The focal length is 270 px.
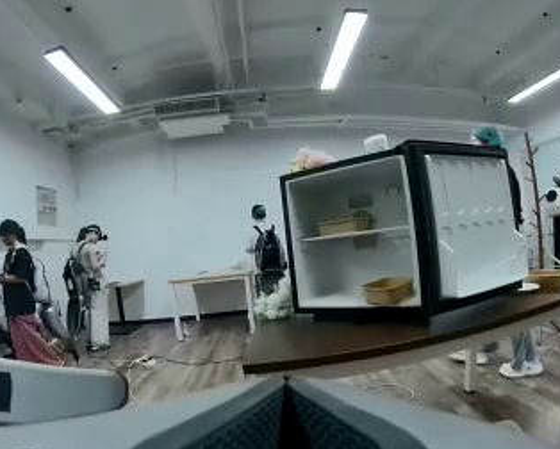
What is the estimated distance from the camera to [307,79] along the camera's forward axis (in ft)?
13.307

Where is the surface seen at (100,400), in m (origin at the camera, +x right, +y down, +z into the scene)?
(-0.118, 0.111, 0.135)

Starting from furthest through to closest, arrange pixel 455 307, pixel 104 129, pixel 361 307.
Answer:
pixel 104 129, pixel 361 307, pixel 455 307

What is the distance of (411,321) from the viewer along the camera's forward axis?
690mm

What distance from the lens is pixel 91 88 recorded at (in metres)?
2.521

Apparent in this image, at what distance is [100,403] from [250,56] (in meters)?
4.120

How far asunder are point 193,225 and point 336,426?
4.323 meters

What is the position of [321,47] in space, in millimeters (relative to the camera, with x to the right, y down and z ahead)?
(558, -2473, 3397)

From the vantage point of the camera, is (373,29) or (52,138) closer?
(373,29)

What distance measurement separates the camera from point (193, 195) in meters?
4.220

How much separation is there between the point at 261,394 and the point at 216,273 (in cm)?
370.4

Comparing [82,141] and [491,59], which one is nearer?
[491,59]

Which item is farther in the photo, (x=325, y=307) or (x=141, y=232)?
(x=141, y=232)

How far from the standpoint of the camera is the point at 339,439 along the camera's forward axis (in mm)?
71

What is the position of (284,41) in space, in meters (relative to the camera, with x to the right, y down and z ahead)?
(0.042, -2.418, 3.236)

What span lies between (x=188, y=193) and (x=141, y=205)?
2.681 ft

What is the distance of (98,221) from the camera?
4.124 metres

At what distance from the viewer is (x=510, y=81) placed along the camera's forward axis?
12.105ft

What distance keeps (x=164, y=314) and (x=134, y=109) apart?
3.161m

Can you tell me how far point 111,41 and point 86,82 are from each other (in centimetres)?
68.5

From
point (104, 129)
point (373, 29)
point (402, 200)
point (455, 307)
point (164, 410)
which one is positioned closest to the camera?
point (164, 410)

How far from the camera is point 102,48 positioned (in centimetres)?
267.5

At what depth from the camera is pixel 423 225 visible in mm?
643
